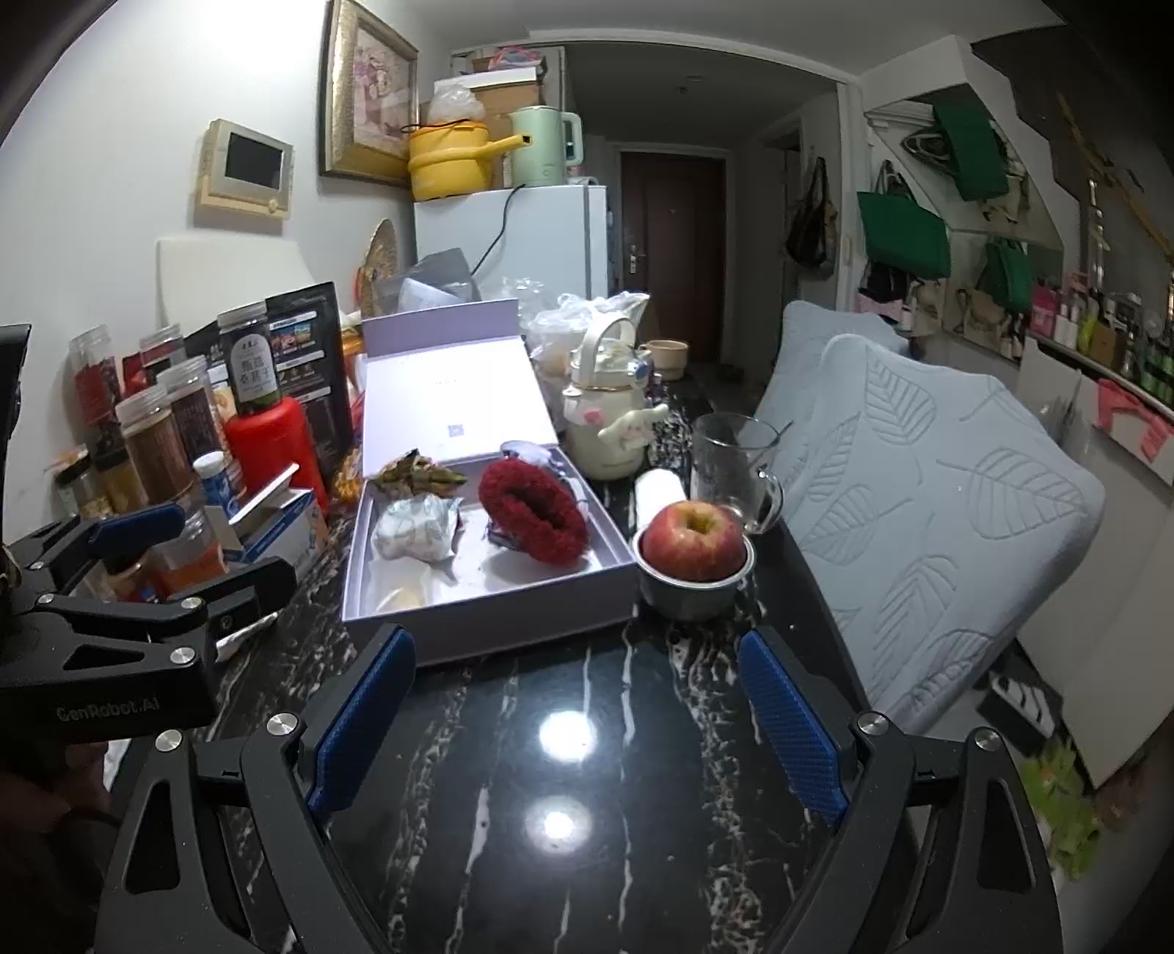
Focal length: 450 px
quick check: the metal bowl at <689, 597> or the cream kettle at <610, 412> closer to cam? The metal bowl is closest.
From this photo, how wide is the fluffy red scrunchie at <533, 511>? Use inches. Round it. 3 in or so.
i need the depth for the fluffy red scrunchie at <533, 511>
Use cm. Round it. I'd estimate 39 cm.
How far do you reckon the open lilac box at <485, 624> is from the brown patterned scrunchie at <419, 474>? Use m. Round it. Around 0.17 m.
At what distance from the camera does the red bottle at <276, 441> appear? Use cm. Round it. Close to 40 cm.
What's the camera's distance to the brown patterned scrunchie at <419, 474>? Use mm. About 410 mm.
